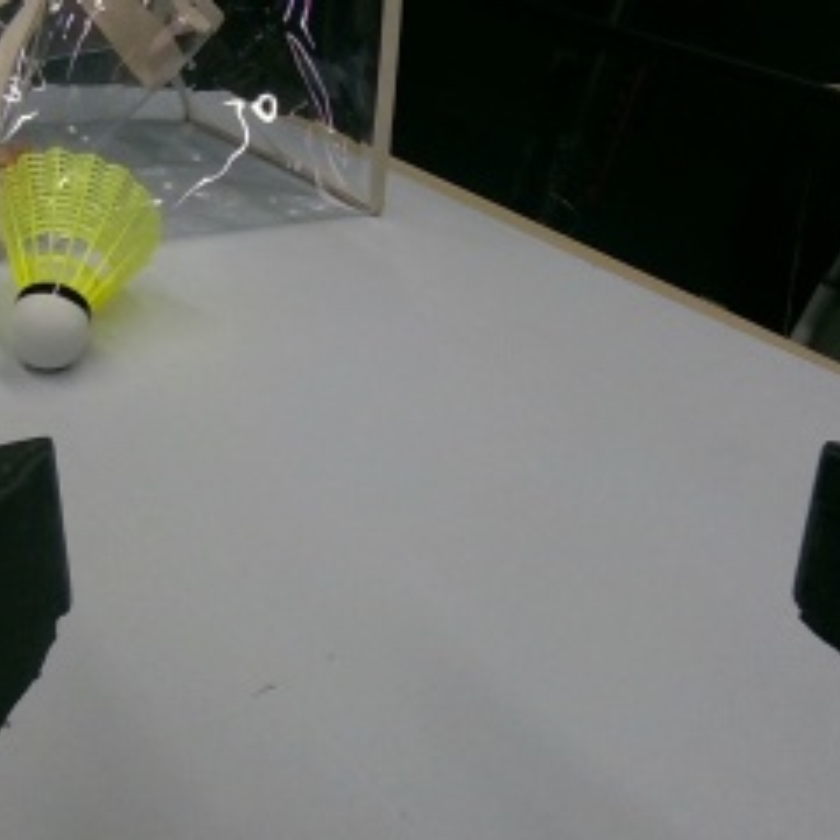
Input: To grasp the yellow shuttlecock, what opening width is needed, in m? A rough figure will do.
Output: 0.05 m
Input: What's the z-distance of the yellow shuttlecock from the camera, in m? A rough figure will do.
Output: 0.29 m
